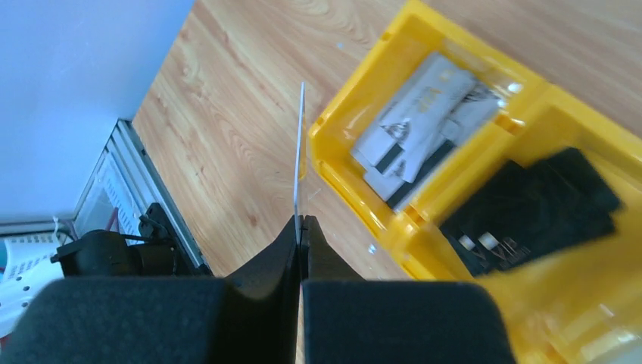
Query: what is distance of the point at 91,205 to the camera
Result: Depth: 688 mm.
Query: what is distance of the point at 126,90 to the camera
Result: Depth: 604 mm.
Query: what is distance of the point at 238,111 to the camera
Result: Depth: 462 mm.
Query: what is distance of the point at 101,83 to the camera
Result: Depth: 569 mm.
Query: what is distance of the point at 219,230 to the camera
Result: Depth: 476 mm.
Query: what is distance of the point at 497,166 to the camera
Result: Depth: 275 mm.
